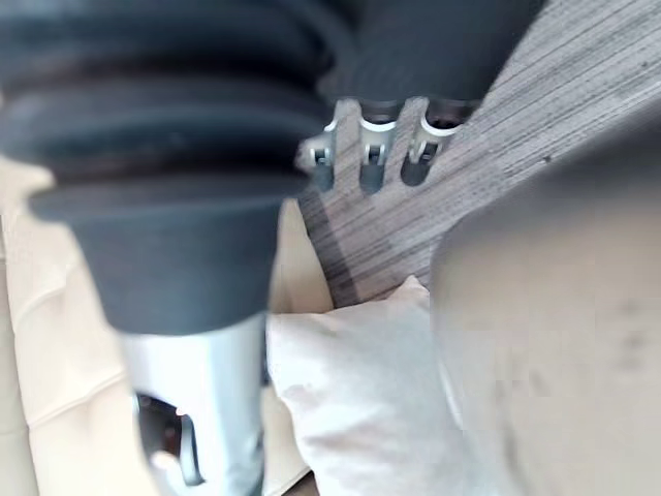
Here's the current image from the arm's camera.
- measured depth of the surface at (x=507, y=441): 7.2 centimetres
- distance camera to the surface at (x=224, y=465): 7.7 centimetres
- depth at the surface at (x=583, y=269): 5.7 centimetres
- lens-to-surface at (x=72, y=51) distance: 4.7 centimetres
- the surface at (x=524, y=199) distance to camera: 7.2 centimetres
